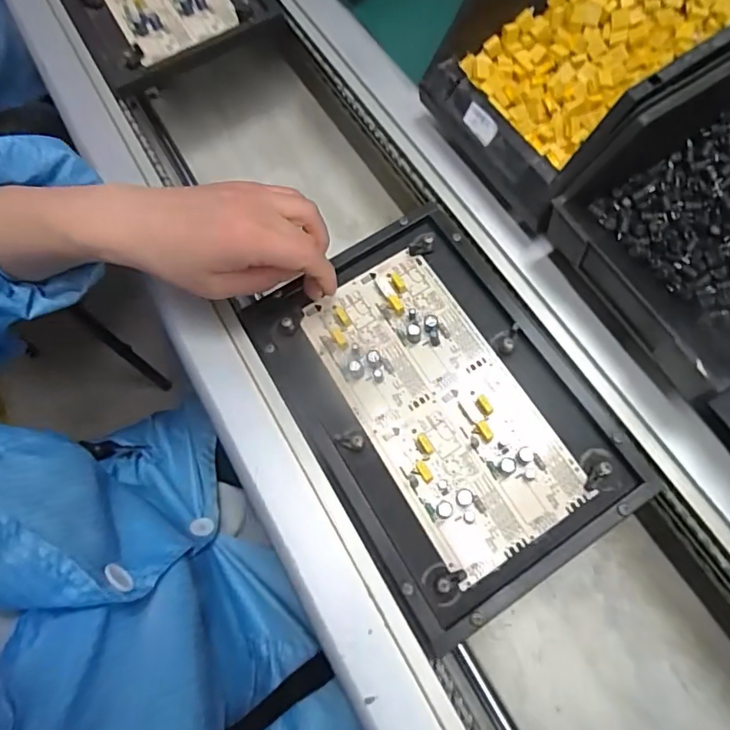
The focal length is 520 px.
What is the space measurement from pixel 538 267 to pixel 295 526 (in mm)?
242

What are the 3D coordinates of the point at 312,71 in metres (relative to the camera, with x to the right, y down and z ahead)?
(-0.052, -0.299, 0.514)

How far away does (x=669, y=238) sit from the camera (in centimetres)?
32.5

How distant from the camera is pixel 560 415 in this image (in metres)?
0.34

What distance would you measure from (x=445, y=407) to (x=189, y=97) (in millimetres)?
491

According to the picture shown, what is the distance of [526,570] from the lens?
0.31 meters

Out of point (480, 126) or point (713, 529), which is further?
point (480, 126)

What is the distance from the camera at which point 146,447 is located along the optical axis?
555 millimetres

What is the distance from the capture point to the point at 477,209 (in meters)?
0.39

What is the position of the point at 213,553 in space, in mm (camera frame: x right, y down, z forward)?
(-130, 163, 490)

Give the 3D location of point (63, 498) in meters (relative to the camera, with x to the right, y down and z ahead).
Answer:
(-0.172, 0.075, 0.327)

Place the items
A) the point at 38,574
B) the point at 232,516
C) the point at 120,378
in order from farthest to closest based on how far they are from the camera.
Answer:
the point at 120,378 → the point at 232,516 → the point at 38,574

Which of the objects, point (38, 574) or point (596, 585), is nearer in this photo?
point (38, 574)

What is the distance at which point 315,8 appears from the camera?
474 mm

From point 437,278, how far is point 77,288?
0.858 feet

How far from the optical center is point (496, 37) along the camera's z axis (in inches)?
14.55

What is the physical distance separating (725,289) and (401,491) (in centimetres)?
24.6

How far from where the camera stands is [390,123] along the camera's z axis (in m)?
0.43

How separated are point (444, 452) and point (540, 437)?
0.210ft

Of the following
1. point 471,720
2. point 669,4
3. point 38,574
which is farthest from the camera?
point 669,4

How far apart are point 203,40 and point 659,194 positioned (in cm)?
43.2

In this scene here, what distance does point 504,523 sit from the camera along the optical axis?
0.33 metres
